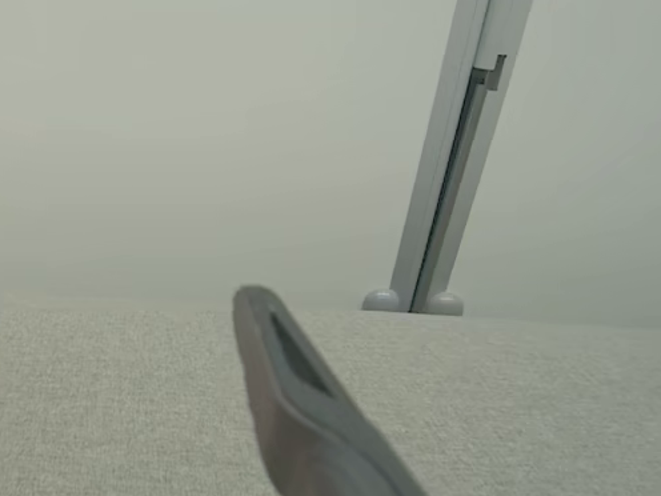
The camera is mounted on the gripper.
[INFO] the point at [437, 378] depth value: 40 centimeters
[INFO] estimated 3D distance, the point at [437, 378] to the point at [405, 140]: 37 centimeters
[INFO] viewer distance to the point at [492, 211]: 77 centimeters
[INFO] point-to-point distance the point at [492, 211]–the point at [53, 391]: 56 centimeters
